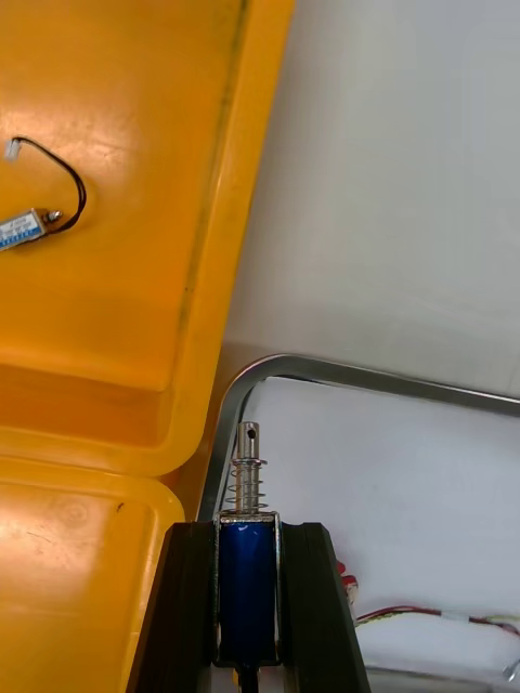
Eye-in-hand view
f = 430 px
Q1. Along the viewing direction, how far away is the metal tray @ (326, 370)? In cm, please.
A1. The depth is 24.5 centimetres.

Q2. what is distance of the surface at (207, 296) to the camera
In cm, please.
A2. Looks like 19.1 centimetres.

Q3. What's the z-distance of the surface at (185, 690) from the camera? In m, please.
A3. 0.060 metres from the camera.

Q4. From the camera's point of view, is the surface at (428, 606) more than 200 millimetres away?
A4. Yes.

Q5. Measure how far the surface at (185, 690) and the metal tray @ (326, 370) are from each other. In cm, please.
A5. They're about 19.5 centimetres apart.

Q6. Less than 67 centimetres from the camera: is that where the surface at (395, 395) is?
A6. Yes.

